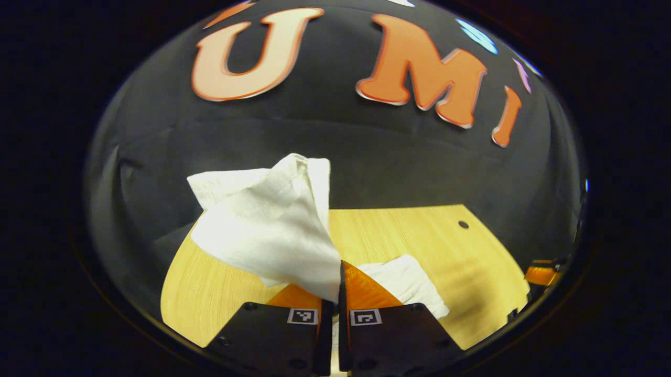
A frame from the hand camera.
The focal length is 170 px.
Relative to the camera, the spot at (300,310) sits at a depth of 61 mm.
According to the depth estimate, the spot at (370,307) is 69 mm from the camera.
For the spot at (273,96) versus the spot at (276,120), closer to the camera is the spot at (273,96).
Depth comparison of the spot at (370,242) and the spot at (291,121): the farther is the spot at (370,242).
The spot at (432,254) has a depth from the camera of 421 mm.
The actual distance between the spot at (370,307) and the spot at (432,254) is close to 476 mm.
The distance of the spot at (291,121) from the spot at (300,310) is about 371 mm.
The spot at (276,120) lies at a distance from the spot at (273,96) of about 65 mm.
